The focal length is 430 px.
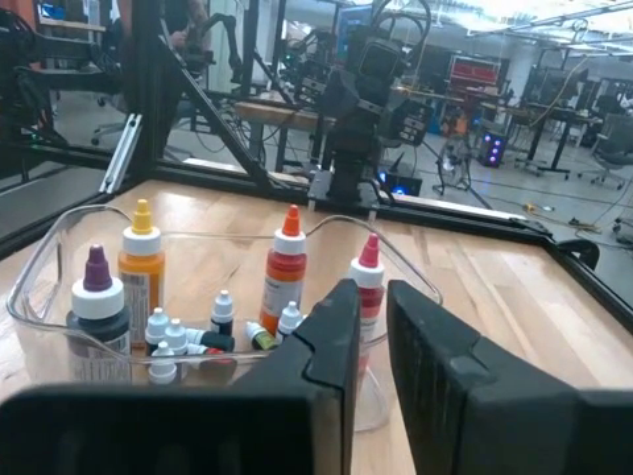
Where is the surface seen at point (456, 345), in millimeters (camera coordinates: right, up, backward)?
(24, -18, -72)

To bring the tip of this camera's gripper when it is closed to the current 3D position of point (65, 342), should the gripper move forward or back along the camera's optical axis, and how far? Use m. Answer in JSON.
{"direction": "forward", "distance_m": 0.132}

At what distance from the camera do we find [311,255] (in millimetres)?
577

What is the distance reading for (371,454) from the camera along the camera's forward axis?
0.288 m

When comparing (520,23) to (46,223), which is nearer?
(46,223)

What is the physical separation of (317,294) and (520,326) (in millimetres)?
236

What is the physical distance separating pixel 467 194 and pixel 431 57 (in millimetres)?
1576

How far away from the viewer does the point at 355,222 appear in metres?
0.726

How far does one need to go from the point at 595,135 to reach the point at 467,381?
18.229 ft

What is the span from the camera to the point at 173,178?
774 mm

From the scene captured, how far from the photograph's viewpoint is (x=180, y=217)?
630mm

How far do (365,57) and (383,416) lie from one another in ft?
1.457

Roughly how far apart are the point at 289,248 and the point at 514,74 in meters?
5.092

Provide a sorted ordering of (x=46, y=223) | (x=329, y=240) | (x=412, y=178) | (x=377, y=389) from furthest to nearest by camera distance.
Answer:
(x=412, y=178), (x=329, y=240), (x=46, y=223), (x=377, y=389)

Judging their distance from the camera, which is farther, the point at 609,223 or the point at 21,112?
the point at 609,223

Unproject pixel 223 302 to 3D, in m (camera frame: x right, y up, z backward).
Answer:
(-0.077, -0.054, -0.356)

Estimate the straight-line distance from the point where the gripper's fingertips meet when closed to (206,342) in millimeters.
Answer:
260

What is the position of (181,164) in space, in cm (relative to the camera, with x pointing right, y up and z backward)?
(-25.2, 13.6, -80.0)

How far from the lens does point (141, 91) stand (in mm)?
718

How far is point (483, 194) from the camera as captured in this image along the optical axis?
430.9 cm

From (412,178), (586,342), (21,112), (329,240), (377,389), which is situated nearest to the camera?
(377,389)

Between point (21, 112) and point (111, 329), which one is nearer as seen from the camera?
point (111, 329)

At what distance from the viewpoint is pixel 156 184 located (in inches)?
29.66

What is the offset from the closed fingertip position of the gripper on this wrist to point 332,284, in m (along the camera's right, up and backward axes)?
(0.007, -0.038, -0.402)

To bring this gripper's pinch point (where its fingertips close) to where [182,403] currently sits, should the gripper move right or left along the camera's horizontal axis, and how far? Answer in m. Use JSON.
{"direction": "left", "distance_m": 0.024}

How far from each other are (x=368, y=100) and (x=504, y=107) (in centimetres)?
476.3

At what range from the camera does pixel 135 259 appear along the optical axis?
32.0 cm
